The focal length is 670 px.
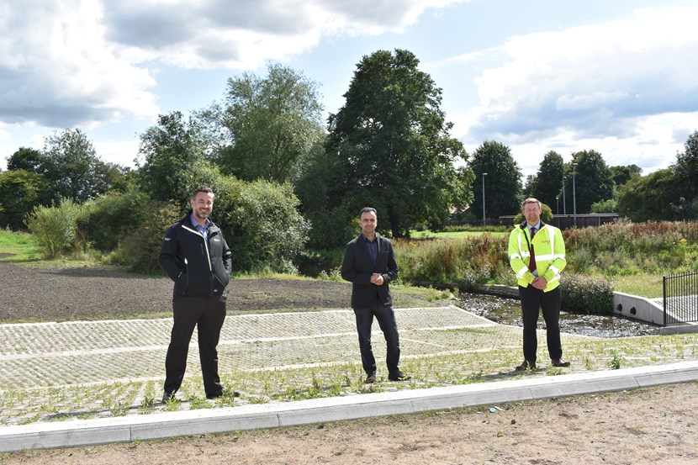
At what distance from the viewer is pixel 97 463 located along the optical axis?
4719 millimetres

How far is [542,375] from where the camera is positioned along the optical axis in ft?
23.1

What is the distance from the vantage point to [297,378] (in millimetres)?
8023

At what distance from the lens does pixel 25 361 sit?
442 inches

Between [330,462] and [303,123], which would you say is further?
[303,123]

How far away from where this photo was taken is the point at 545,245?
26.0 feet

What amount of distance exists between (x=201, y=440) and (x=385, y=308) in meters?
3.06

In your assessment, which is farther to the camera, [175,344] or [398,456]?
[175,344]

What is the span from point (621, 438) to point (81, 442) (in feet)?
13.5

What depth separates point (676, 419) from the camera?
554cm

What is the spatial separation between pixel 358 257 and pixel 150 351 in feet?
21.4

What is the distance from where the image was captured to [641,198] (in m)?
59.9

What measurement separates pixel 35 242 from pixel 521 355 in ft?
103

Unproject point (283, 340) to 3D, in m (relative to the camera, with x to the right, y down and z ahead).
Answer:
(-1.39, 2.29, 14.21)

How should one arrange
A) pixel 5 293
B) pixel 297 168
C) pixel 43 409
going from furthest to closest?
pixel 297 168
pixel 5 293
pixel 43 409

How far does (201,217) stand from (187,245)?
327 mm

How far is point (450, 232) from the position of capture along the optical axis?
241 ft

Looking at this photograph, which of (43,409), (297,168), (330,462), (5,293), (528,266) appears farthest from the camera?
(297,168)

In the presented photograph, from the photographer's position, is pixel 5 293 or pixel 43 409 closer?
pixel 43 409

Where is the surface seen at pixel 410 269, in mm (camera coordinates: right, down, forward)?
(3140, 1880, 33875)

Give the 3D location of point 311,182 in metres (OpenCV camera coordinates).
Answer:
(-2.51, -3.33, 44.81)

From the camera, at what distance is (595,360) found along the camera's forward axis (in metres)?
8.23

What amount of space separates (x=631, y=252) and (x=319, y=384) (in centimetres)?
2738
